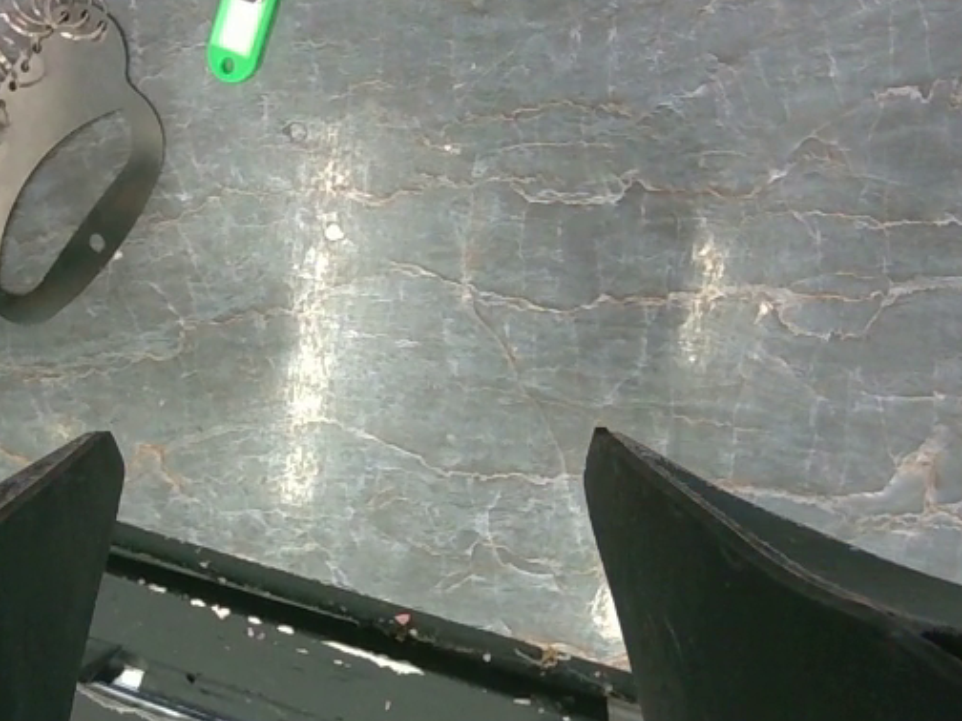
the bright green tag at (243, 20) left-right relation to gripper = Left.
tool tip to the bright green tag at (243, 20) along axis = 21 centimeters.
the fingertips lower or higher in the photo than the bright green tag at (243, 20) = Lower.
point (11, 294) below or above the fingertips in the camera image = Above.
